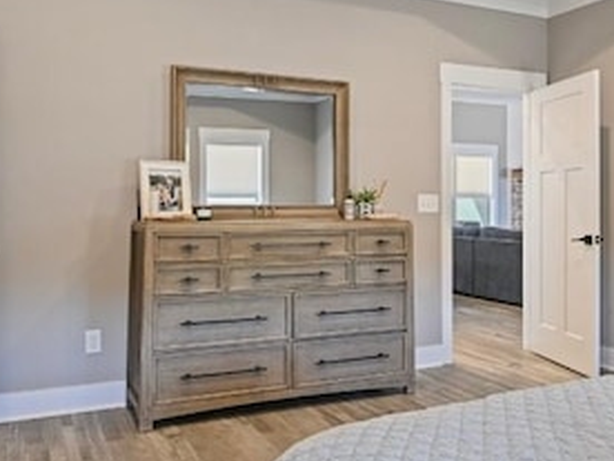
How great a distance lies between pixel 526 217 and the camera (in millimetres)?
4881

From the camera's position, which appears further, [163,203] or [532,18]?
[532,18]

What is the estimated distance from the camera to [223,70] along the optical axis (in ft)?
12.5

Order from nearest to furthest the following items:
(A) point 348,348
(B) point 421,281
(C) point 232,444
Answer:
1. (C) point 232,444
2. (A) point 348,348
3. (B) point 421,281

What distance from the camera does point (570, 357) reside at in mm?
4389

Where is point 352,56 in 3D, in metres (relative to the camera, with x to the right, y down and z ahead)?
(0.29, -1.11, 4.17)

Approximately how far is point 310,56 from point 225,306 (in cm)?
165

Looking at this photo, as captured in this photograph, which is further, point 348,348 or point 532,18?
point 532,18

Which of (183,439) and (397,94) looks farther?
(397,94)

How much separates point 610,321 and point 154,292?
118 inches

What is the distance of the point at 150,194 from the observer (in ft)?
11.7

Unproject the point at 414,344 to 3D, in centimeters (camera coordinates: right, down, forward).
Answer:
(67, 70, 412)

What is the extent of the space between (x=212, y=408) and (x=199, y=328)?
1.34ft

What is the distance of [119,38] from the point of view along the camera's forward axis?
356 cm

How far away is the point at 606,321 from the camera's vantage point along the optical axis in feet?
14.4

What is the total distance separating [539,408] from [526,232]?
3.62m

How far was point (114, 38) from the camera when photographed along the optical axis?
11.6 ft

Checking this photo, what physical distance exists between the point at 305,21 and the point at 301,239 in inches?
55.4

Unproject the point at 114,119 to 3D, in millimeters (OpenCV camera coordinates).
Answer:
(-1037, -606, 3565)

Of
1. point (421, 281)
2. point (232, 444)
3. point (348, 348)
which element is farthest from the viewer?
point (421, 281)

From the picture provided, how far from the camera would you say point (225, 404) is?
11.1 ft

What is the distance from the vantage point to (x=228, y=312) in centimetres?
339

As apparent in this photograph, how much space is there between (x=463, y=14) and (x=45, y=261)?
3.15 meters
